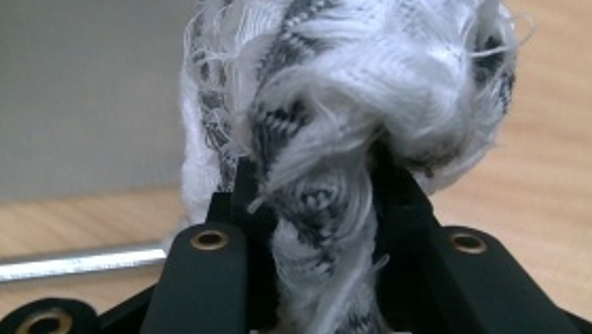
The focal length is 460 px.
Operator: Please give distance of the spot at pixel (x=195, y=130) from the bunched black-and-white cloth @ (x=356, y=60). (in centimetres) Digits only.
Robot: 5.1
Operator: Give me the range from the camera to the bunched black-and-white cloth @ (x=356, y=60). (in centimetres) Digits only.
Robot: 6.7
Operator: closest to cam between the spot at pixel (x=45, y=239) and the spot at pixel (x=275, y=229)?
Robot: spot at pixel (x=275, y=229)
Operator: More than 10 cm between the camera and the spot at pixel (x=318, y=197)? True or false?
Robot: False.
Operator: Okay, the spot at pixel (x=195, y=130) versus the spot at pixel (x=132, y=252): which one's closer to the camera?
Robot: spot at pixel (x=195, y=130)
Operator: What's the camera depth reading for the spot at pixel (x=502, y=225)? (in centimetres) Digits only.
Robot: 17.9
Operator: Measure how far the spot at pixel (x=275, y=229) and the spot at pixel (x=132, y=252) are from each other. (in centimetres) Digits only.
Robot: 9.6
